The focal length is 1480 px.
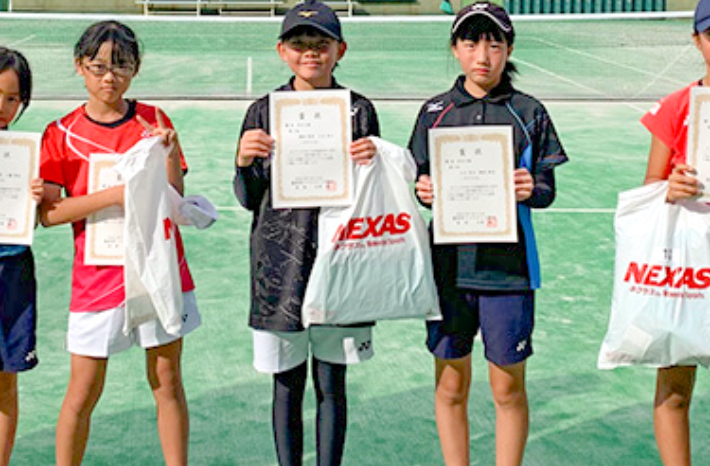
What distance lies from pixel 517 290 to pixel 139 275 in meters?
1.26

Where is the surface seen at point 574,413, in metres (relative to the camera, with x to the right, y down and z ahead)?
(0.96, 0.79, 6.58)

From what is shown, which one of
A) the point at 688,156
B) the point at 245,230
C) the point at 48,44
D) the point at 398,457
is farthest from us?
the point at 48,44

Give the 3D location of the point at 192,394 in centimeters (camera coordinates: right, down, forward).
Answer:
(-75, 74, 678)

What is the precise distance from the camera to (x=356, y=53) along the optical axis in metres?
24.2

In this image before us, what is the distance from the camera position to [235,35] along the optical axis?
24.9 m

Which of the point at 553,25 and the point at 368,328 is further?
the point at 553,25

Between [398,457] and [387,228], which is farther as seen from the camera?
[398,457]

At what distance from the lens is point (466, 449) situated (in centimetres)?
510

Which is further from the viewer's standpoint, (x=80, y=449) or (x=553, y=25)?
(x=553, y=25)

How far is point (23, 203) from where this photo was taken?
4809 millimetres

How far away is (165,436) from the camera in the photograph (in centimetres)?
514

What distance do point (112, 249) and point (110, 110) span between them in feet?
1.59

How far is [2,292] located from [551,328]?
386cm

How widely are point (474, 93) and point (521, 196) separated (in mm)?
412

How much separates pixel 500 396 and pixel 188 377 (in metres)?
2.39

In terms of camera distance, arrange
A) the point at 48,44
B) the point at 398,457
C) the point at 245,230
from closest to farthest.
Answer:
the point at 398,457, the point at 245,230, the point at 48,44

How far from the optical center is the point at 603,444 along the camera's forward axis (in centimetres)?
617

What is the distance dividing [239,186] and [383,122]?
441 inches

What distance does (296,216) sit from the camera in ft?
16.3

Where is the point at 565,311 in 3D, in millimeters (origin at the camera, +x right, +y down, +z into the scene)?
(1181, 442, 8433)

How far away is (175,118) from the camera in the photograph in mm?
16709

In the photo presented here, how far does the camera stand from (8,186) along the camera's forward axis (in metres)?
4.80
